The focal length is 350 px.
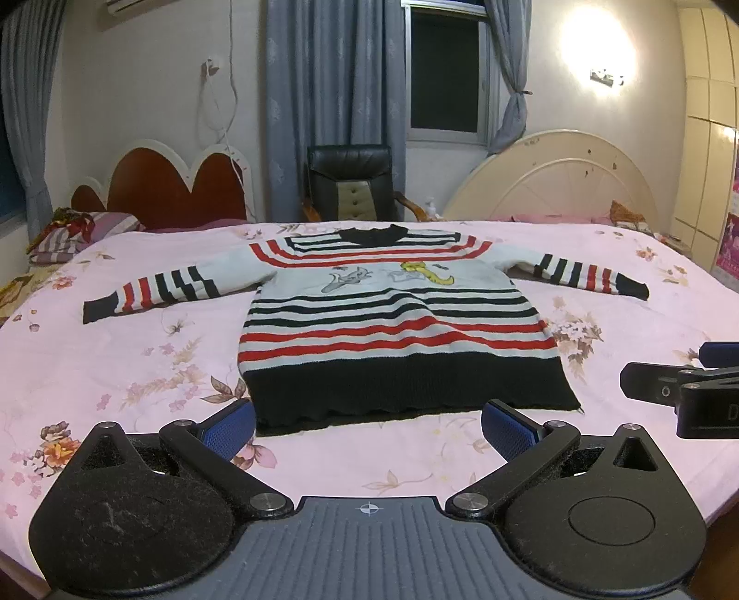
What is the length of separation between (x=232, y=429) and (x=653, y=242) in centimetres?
127.6

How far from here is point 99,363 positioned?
15.41 inches

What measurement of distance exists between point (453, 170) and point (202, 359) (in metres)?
2.01

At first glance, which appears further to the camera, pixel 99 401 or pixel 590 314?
pixel 590 314

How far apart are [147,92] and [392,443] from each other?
93.78 inches

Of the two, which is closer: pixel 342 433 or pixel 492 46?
pixel 342 433

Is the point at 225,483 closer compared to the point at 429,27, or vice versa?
the point at 225,483

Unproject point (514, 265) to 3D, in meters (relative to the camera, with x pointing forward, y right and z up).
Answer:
(0.654, 0.293, 0.114)

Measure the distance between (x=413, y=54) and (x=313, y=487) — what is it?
2227 mm

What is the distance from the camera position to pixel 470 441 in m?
0.32

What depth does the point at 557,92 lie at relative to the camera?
5.462 ft

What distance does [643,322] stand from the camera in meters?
0.49

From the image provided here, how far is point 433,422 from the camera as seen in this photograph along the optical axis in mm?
338

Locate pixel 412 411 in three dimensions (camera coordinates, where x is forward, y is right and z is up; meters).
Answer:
(0.351, 0.044, -0.094)

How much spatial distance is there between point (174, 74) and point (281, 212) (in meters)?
1.19

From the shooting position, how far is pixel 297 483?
0.28 metres

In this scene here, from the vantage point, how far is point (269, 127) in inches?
64.35

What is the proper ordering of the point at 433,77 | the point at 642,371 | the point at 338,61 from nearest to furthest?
the point at 642,371 → the point at 338,61 → the point at 433,77

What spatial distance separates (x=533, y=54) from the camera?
5.016 ft

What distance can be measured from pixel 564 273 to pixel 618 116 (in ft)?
7.51

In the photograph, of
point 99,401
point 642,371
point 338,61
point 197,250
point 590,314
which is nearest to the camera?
point 642,371

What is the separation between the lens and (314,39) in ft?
4.55

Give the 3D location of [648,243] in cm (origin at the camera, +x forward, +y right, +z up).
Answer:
(83.6, 90.8, 25.5)
